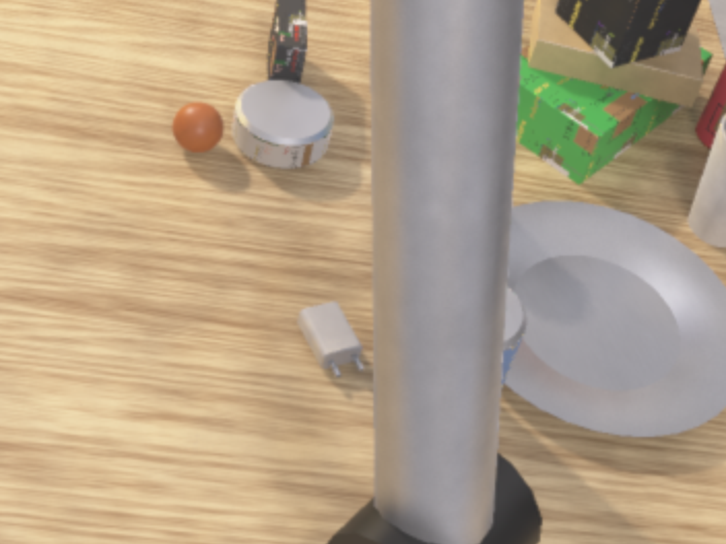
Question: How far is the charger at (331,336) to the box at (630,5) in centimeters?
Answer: about 40.0 centimetres

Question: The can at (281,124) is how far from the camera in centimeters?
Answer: about 111.1 centimetres

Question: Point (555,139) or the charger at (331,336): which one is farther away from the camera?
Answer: point (555,139)

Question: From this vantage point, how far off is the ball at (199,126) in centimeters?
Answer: about 108.9 centimetres

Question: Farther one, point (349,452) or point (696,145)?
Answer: point (696,145)

